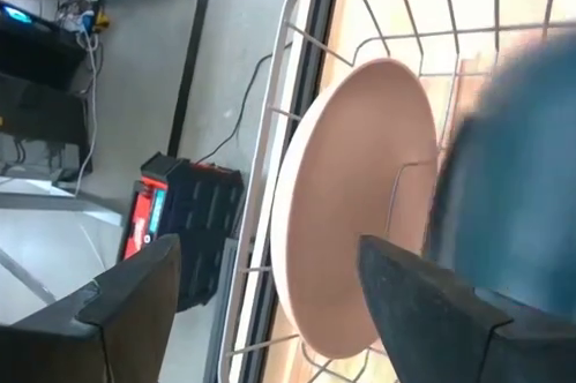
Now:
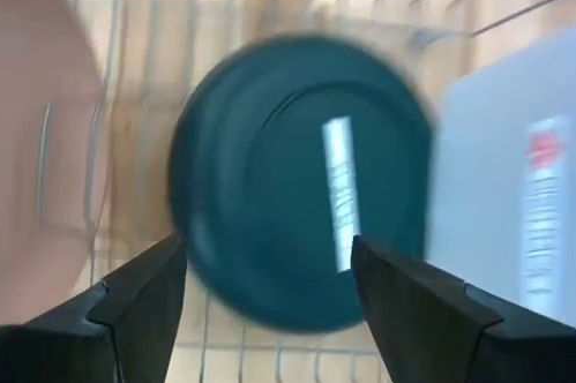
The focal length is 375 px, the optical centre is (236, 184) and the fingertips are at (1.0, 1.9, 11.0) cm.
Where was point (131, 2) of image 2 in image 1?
[465, 74]
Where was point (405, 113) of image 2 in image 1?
out of view
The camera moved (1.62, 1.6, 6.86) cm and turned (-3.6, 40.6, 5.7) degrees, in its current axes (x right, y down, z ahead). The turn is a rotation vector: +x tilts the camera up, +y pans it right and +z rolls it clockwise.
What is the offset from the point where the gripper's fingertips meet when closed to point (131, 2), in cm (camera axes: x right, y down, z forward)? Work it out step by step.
Match in image 1: (465, 74)
Lens distortion: small
Without the rotation = (465, 74) rotated by (3.6, -40.6, -5.7) degrees = (165, 56)
Disparity in y = 56 - 2 = 54 px
Pixels from centre = 56 - 184 = -128 px
Depth = (focal length * move down - pixels from centre * move ahead) / disparity = (375 * 1.6 - (-128) * 6.86) / 54 = (600 - (-878.08)) / 54 = 1478.08 / 54 = 27.4 cm
Right of the camera ~ -7.8 cm
Down from the camera ~ -13.4 cm
Offset = (right, down, depth) - fingertips = (-7.8, -13.4, 27.4) - (1.0, 1.9, 11.0) = (-8.8, -15.3, 16.4) cm
Between the fingers? no
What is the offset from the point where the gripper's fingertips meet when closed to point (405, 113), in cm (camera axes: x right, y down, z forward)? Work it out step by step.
Match in image 1: out of view, so can't triangulate
Estimated depth ~ 23.2 cm
Right of the camera = (x - centre x) * depth / focal length = (405 - 236) * 23.2 / 375 = 10.5 cm
Down from the camera = (y - centre y) * depth / focal length = (113 - 184) * 23.2 / 375 = -4.4 cm
Offset = (right, down, depth) - fingertips = (10.5, -4.4, 23.2) - (1.0, 1.9, 11.0) = (9.5, -6.3, 12.2) cm
Between the fingers? no
